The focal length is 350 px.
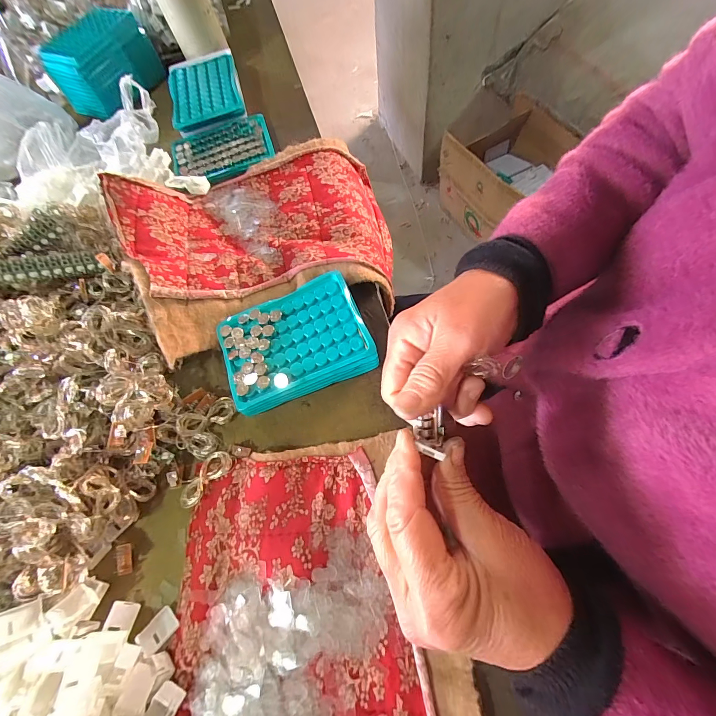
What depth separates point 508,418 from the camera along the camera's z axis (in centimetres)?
35.3

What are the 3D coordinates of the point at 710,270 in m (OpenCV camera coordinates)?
(0.193, -0.048, 0.191)

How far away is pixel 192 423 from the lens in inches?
12.56

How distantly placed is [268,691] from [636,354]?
0.318m

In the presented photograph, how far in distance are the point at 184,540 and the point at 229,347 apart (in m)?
0.168

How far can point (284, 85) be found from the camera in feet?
1.698

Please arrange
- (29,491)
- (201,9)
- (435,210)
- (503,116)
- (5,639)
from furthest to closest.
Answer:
(435,210)
(503,116)
(201,9)
(29,491)
(5,639)

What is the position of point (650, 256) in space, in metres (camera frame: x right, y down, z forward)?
(0.190, -0.066, 0.226)

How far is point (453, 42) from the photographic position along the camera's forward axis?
926mm

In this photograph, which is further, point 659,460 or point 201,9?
point 201,9

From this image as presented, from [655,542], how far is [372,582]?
176 mm

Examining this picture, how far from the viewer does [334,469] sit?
0.951 feet

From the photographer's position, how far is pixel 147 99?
0.469m

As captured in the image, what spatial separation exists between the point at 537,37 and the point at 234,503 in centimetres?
130.7

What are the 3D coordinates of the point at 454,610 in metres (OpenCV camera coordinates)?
(0.042, 0.111, 0.153)

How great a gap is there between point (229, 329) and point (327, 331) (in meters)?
0.094

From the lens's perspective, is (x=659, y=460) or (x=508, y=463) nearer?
(x=659, y=460)

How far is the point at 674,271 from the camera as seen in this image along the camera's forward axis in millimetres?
211

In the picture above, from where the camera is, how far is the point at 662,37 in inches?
28.52

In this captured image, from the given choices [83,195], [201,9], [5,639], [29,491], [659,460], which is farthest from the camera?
[201,9]

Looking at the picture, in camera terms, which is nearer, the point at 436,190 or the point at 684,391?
the point at 684,391

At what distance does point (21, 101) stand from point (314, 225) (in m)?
0.422

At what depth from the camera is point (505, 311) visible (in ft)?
0.707
